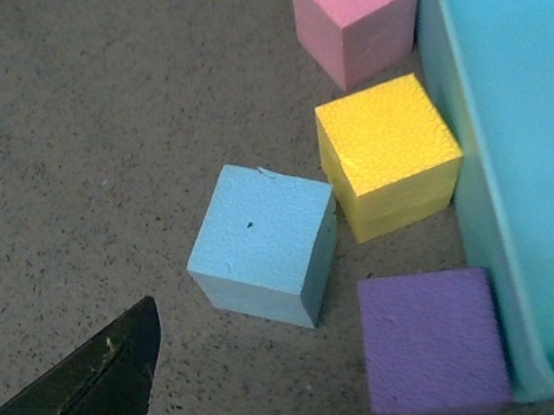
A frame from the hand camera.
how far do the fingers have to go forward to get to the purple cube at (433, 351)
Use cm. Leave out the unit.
9.0

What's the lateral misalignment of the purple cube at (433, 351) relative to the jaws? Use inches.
1.4 right

